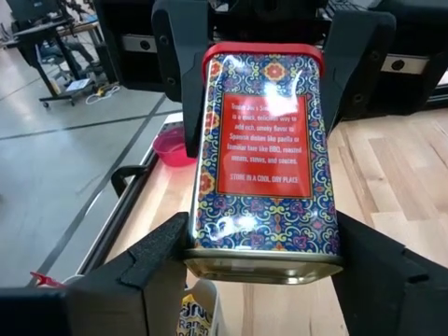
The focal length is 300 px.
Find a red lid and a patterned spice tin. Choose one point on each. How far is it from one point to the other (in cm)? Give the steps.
Red lid: pixel (225, 47), depth ≈ 11.8 cm
Patterned spice tin: pixel (264, 228), depth ≈ 8.5 cm
Gap in the image plane ≈ 6.6 cm
Depth gap = 11.8 - 8.5 = 3.3 cm
Total distance = √(gap in the image plane² + depth gap²) = √(6.6² + 3.3²) = 7.4 cm
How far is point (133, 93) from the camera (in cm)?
389.0
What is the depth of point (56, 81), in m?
4.373
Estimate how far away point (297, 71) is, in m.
0.112
